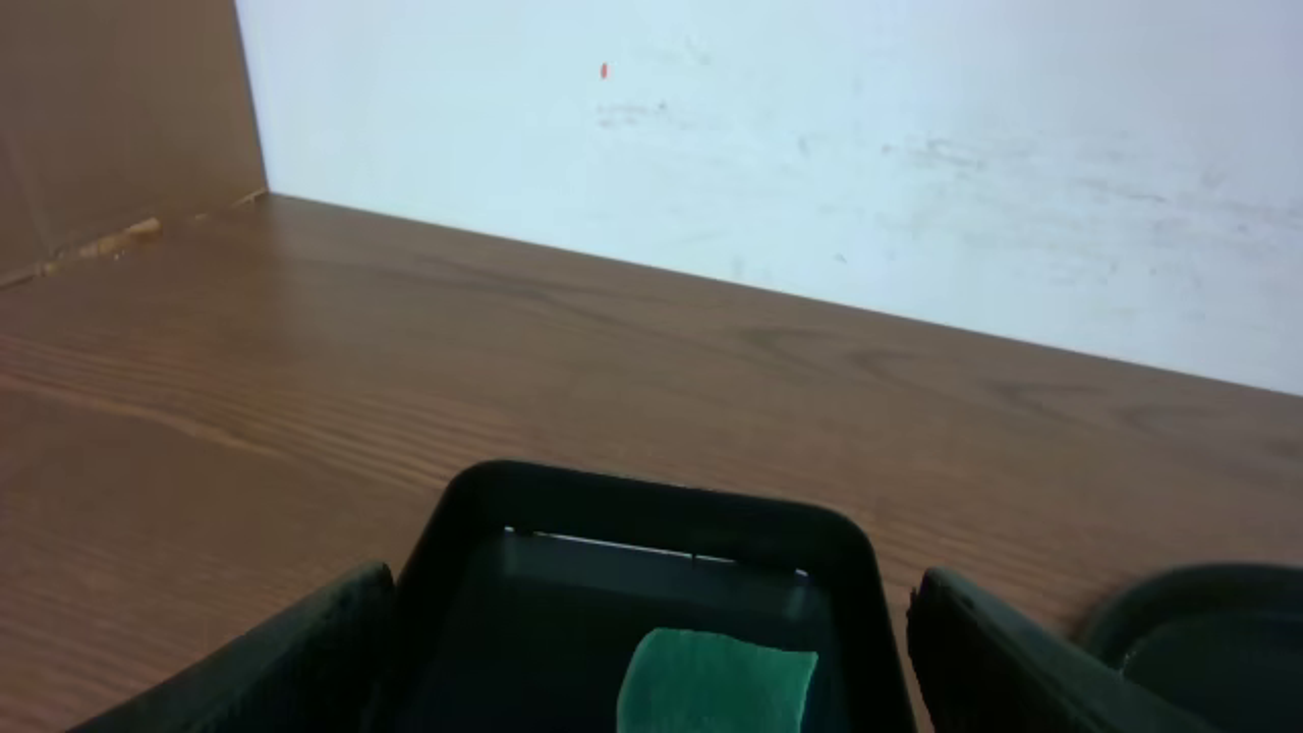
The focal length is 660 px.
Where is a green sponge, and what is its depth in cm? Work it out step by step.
Position in the image: (713, 683)
Endpoints: (624, 681), (809, 681)
Apparent size = 809 − 624 = 185 px
True size ≈ 6.7 cm
Depth = focal length × true size ÷ apparent size = 660 × 6.7 ÷ 185 = 23.9 cm
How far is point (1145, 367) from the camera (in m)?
0.566
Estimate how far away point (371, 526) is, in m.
0.320
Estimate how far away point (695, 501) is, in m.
0.301
